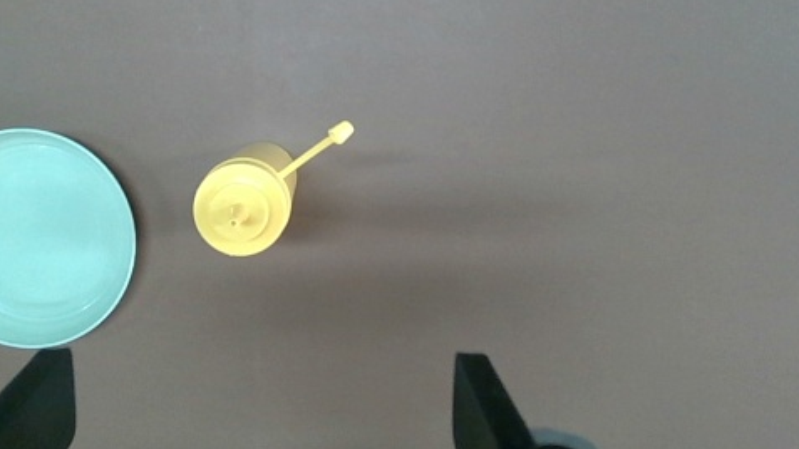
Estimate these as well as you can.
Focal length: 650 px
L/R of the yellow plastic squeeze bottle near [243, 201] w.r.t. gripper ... Left.
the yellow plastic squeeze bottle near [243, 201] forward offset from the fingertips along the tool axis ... 25 cm.
